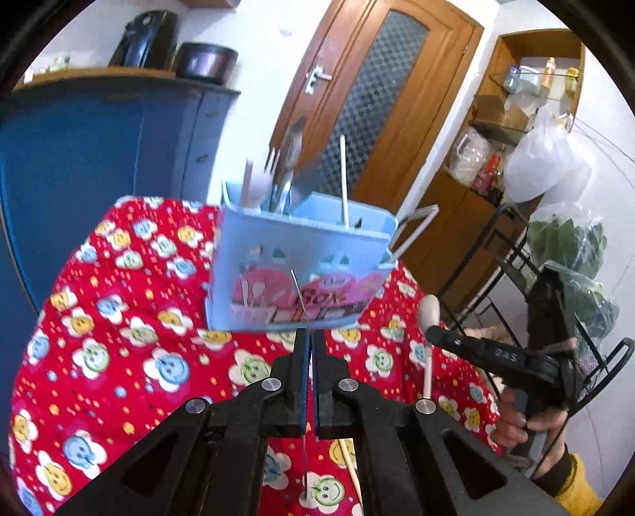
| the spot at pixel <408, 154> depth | 49.0 inches |
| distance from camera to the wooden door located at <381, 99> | 41.9 inches |
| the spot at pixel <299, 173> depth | 8.3 inches |
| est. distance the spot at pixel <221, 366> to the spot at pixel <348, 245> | 5.9 inches |
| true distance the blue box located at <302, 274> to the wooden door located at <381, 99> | 52.5 inches |
